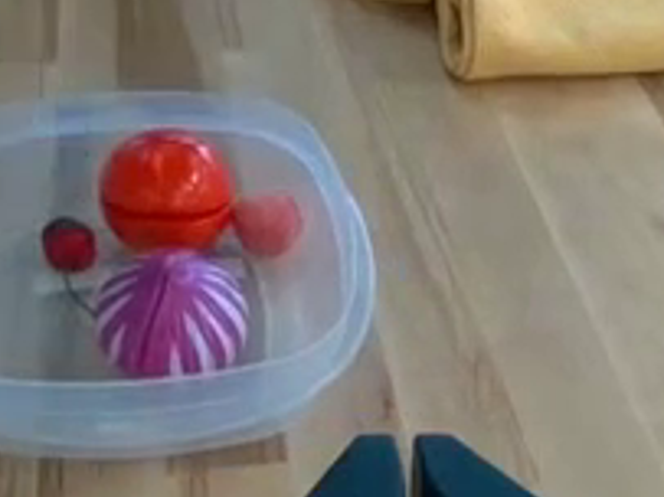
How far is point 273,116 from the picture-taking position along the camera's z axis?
52.4cm

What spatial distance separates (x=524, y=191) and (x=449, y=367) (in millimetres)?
127

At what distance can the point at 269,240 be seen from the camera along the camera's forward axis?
1.498ft

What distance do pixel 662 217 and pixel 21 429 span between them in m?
0.308

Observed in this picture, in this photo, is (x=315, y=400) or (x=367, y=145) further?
(x=367, y=145)

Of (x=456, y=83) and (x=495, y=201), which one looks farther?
(x=456, y=83)

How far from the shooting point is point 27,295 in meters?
0.432

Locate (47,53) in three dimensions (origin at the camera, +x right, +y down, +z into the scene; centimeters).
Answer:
(-15.3, -10.4, 57.2)

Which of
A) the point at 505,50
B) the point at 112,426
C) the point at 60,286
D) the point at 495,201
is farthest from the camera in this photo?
the point at 505,50

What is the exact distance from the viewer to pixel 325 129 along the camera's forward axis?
1.762ft

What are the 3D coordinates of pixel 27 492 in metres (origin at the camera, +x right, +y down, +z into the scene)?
(-0.105, 0.084, 0.359)

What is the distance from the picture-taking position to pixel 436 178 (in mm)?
512

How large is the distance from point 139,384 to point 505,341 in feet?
0.524

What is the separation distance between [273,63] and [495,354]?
0.232m

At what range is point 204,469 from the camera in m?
0.374

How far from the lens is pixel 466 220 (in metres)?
0.490

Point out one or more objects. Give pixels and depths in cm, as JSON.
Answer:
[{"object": "purple-and-white striped toy", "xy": [174, 312], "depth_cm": 38.6}, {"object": "red tomato-like toy", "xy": [171, 188], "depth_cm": 42.3}]

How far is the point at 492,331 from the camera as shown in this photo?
1.433ft
